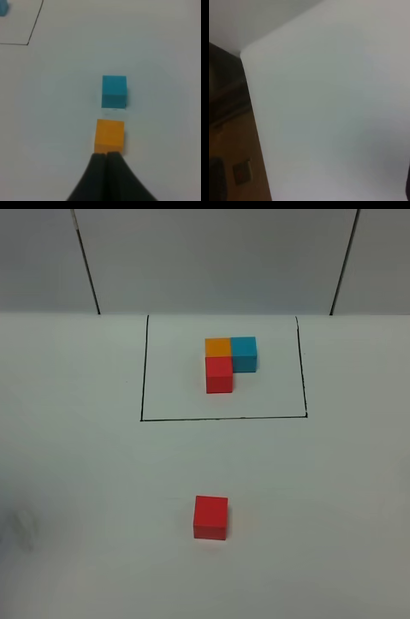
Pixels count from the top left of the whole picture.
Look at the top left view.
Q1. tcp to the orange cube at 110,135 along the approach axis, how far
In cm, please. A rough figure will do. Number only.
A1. 22

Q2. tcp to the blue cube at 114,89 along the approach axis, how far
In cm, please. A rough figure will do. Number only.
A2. 28

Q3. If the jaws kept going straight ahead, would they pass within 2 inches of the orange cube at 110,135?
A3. no

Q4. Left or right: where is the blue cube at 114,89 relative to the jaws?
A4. right

